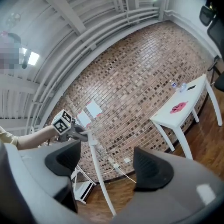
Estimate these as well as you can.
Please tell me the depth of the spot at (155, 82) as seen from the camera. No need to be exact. around 0.96 m
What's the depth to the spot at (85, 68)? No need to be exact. around 1.23 m
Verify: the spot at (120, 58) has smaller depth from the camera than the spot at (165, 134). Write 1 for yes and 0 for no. 0
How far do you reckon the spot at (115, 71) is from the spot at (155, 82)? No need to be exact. around 0.72 m
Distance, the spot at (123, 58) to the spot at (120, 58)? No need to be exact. around 0.07 m
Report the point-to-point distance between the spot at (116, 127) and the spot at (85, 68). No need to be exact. around 1.38 m
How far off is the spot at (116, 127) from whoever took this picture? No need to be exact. around 1.09 m
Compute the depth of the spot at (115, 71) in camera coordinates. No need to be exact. around 1.09 m
